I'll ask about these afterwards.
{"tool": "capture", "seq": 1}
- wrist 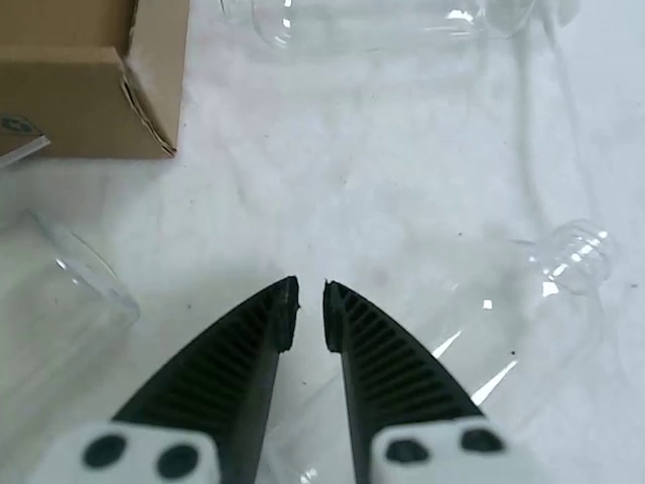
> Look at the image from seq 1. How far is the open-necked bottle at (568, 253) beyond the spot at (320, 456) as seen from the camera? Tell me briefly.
33 millimeters farther.
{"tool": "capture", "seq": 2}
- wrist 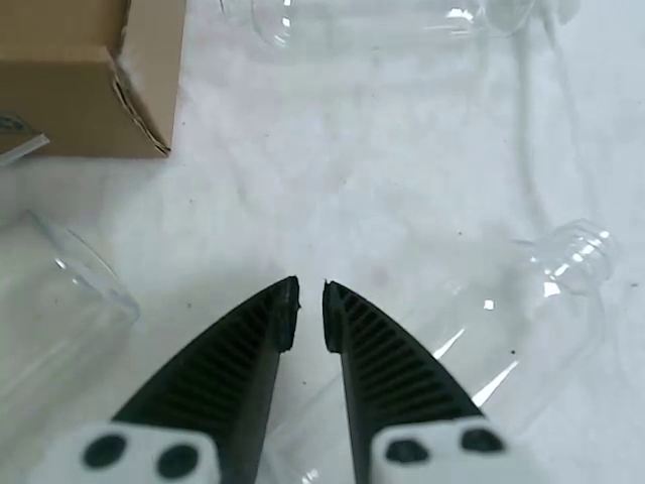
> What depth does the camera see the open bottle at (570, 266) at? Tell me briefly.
The open bottle at (570, 266) sits about 201 millimeters away.
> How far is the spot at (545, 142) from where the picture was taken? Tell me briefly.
Depth: 222 millimeters.
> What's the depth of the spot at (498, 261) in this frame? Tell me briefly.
It's roughly 200 millimeters from the lens.
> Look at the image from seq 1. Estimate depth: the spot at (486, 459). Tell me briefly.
The camera is 72 millimeters from the spot at (486, 459).
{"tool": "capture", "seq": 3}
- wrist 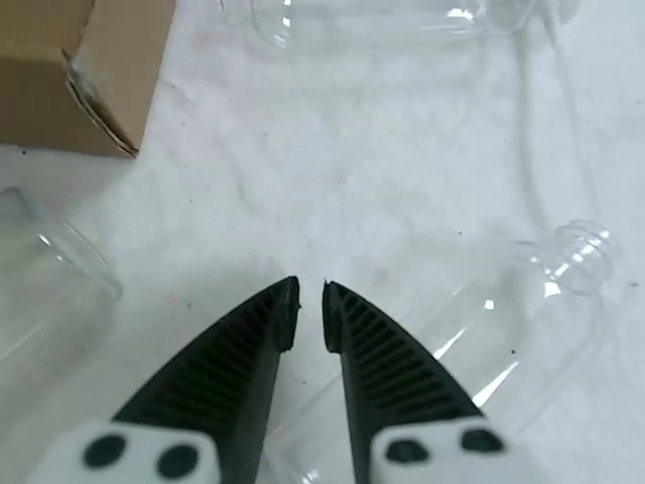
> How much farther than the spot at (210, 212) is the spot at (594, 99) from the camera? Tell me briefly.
My estimate is 42 millimeters.
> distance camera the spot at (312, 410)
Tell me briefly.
Maybe 160 millimeters.
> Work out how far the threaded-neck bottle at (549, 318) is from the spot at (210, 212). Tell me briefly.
approx 140 millimeters
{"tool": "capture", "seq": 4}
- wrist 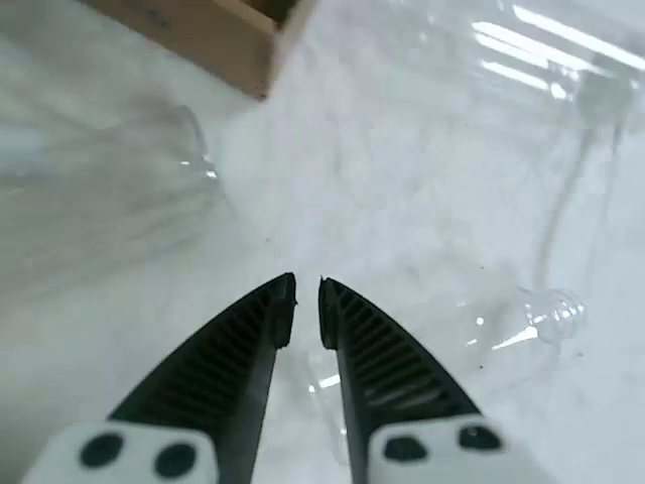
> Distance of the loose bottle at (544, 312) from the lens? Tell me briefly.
Roughly 251 millimeters.
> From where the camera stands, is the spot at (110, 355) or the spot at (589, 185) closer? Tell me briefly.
The spot at (110, 355).
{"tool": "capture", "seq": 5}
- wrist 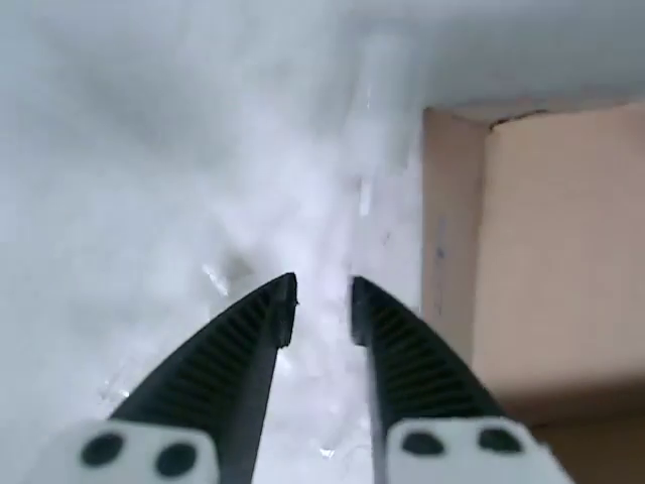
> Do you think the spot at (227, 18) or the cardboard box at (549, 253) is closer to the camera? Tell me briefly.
Looks like the spot at (227, 18).
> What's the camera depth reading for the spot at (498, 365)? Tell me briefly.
213 millimeters from the camera.
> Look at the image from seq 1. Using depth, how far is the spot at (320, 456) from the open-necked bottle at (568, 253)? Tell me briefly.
Estimated: 138 millimeters.
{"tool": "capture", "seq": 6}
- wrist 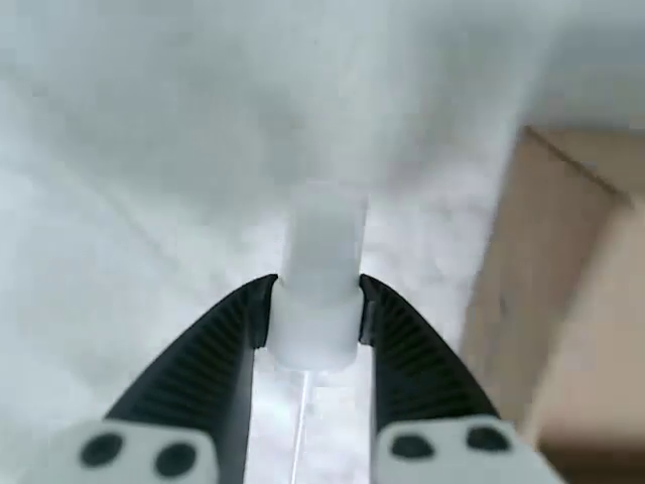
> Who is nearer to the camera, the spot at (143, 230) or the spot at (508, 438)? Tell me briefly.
Going with the spot at (508, 438).
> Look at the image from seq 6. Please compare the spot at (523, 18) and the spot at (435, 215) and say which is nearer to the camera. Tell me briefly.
It looks like the spot at (523, 18) is nearer.
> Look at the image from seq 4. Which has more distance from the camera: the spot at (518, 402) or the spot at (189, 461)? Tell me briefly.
The spot at (518, 402), I'd say.
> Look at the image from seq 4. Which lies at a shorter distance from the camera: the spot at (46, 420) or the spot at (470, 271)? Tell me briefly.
The spot at (46, 420).
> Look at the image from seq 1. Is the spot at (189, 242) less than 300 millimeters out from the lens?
Yep
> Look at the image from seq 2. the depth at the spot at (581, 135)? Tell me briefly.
Somewhere near 223 millimeters.
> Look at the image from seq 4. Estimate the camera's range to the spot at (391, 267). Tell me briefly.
Its depth is about 232 millimeters.
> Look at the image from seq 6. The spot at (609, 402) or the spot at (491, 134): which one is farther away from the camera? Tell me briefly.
The spot at (609, 402) is more distant.
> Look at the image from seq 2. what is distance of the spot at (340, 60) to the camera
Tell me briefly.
Depth: 224 millimeters.
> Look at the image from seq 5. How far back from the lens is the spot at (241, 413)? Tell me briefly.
I'd say 89 millimeters.
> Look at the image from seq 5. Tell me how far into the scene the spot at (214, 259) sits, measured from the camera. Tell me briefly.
That's 172 millimeters.
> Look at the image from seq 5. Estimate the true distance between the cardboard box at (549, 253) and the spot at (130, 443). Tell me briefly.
Close to 179 millimeters.
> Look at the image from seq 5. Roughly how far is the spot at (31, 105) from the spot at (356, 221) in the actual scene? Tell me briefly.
Estimated: 118 millimeters.
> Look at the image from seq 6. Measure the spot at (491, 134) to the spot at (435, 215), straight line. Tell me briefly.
Roughly 29 millimeters.
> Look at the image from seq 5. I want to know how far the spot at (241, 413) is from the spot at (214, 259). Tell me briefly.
The distance is about 91 millimeters.
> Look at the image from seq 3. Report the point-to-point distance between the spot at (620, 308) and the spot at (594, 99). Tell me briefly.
Close to 104 millimeters.
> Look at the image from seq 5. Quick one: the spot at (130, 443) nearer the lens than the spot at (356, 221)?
Yep
